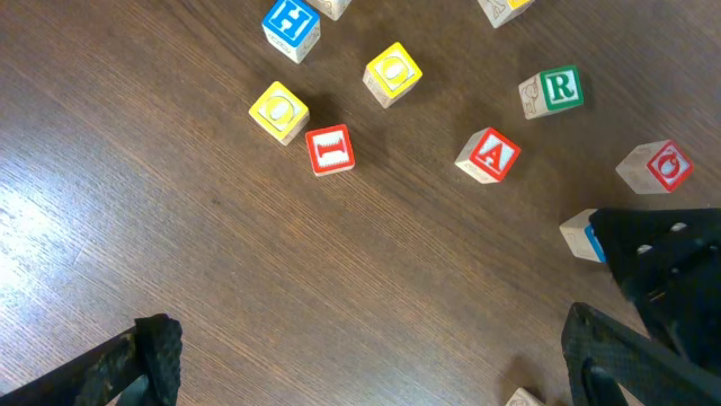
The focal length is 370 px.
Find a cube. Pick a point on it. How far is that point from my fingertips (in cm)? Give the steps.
Where the fingertips would meet: at (357, 333), depth: about 9.5 cm
Cube: at (391, 77), depth: about 26.1 cm
Ahead = object depth - fingertip depth = 26.1 - 9.5 = 16.6 cm
Right of the fingertips: about 2.2 cm
Down from the fingertips: about -12.4 cm
Total distance = sqrt(ahead^2 + right^2 + down^2) = sqrt(16.6^2 + 2.2^2 + (-12.4)^2) = 20.8 cm
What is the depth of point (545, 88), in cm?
27.0
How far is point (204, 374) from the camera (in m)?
0.280
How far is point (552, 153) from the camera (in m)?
0.303
